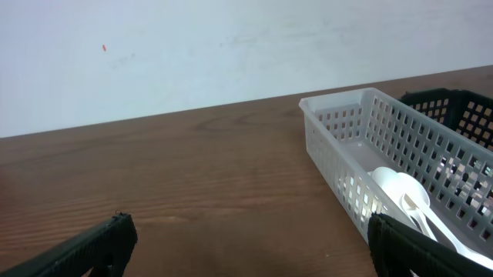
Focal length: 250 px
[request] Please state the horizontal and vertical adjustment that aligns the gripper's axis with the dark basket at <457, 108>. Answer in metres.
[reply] right 0.312m, then down 0.049m
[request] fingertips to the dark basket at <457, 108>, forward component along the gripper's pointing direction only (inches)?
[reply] roughly 11.1in
